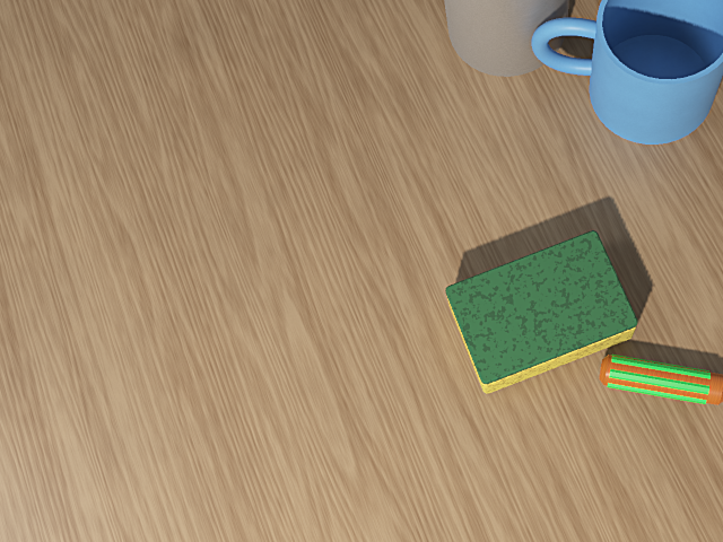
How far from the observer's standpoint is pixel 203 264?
0.67m

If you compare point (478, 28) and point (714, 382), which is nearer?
point (714, 382)

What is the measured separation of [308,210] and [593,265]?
181 millimetres

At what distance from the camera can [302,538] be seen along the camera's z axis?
60.8 centimetres

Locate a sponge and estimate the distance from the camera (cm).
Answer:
(541, 312), 59.4 cm

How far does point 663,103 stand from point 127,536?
39.4 centimetres

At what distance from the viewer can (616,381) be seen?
0.59 meters

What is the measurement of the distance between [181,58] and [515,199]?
24.4 centimetres

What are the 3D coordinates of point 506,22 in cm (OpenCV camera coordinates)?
(8.4, -14.4, 61.4)

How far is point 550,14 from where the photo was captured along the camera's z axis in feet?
2.04

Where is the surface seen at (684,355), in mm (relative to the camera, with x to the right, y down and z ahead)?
(185, 48, 607)

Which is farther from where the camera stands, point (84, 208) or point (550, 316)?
point (84, 208)

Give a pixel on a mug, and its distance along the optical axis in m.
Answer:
(652, 52), 0.662 m

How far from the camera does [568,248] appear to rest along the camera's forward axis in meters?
0.60

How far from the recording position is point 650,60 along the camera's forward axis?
66.1cm

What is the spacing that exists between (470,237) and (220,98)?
19.1 centimetres

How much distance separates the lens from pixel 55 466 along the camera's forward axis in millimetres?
642

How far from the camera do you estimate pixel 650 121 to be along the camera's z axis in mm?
619

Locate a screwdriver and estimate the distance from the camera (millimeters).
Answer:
(689, 384), 583 millimeters
